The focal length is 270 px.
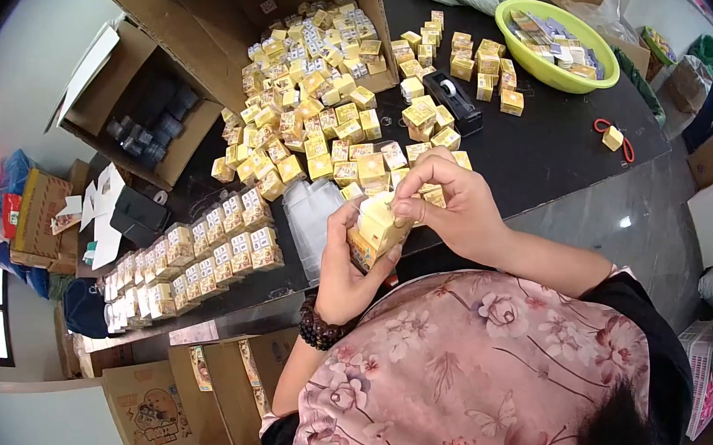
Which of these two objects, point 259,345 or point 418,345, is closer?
point 418,345

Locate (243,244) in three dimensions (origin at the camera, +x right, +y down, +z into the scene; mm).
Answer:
(-236, 42, 537)

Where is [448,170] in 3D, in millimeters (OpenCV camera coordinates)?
(76, -44, 219)

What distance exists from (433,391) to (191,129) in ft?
3.127

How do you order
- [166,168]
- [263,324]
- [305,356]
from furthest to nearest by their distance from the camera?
[263,324] → [166,168] → [305,356]

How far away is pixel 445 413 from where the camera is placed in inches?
6.41

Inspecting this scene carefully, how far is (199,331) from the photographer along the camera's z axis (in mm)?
1279

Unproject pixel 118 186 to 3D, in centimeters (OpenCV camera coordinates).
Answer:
(-107.4, -19.3, 87.8)

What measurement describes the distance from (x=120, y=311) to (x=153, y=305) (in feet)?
0.661

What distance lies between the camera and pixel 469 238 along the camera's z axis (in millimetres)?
233

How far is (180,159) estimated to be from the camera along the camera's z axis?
0.731m

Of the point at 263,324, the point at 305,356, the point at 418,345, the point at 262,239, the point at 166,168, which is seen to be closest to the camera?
the point at 418,345

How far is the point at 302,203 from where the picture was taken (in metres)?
0.544

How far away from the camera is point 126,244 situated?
69.2cm

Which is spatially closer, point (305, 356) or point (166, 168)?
point (305, 356)

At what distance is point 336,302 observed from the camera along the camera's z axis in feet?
0.923

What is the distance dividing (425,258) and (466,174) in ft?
1.112

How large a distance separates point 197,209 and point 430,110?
0.631 metres

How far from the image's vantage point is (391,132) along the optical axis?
1.882 feet

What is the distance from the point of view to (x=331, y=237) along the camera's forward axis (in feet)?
0.921

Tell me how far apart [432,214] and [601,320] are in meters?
0.189

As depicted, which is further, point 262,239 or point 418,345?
point 262,239

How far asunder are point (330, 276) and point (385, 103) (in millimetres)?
481
